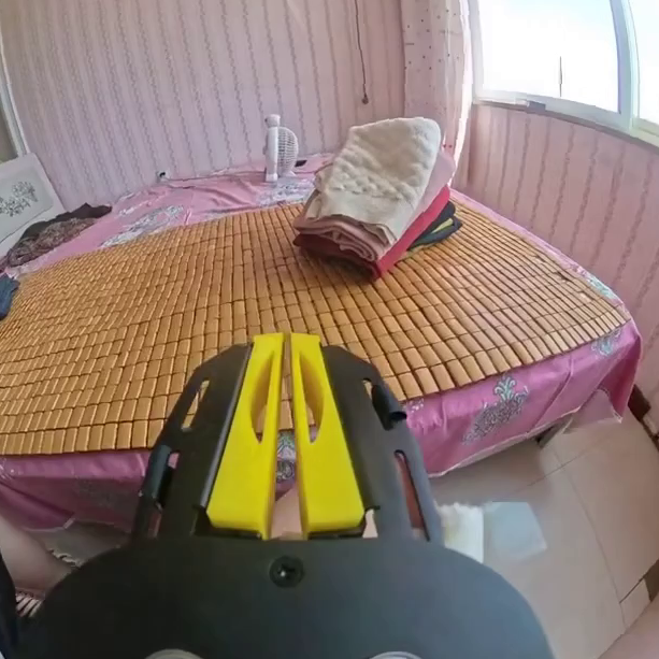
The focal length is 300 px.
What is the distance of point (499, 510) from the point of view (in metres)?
0.64

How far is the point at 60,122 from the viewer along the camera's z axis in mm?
1153

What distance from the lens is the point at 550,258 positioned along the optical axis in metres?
0.59

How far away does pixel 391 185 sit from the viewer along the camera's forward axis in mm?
494

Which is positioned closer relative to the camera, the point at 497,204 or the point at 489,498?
the point at 489,498

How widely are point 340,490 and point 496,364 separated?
1.240 feet

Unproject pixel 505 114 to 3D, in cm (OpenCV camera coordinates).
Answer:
(83.8, -96.6, 105.8)

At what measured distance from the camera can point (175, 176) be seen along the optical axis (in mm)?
1671

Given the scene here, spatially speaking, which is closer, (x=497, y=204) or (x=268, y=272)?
(x=268, y=272)

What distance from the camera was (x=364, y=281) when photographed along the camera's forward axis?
21.21 inches

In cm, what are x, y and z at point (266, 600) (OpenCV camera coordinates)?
(-0.9, 4.6, 3.8)

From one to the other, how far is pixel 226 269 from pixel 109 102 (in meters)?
1.80

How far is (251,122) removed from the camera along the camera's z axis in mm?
1596

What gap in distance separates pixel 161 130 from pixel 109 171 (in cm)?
45.7

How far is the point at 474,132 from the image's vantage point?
1295 mm

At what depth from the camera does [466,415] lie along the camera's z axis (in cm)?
36.7

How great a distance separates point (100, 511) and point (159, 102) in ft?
6.80

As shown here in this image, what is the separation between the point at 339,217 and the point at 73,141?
209.7 cm

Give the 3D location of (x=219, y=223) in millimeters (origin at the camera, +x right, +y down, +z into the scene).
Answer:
(-332, -332, 857)

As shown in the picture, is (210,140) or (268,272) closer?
(268,272)

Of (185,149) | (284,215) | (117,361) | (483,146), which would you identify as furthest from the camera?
(185,149)

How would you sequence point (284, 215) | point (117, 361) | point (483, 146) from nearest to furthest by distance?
point (117, 361), point (284, 215), point (483, 146)

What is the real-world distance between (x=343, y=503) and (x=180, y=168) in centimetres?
215.4
